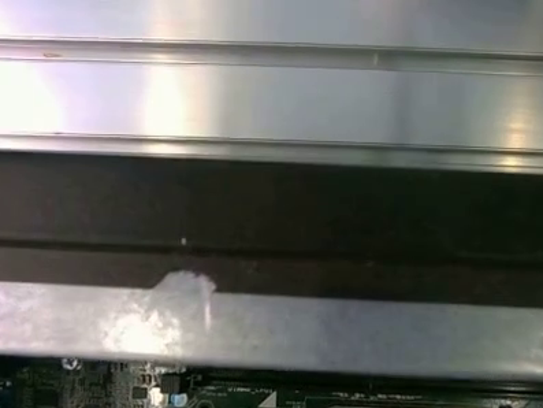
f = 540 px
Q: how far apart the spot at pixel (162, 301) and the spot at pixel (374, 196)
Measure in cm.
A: 2 centimeters
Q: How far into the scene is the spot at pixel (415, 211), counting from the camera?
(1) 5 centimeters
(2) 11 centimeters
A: 1
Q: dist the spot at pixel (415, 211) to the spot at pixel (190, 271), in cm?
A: 2 centimeters
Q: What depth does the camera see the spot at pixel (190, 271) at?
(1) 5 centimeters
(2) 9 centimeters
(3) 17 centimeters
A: 1
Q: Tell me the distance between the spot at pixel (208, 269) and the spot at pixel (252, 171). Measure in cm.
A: 1 centimeter
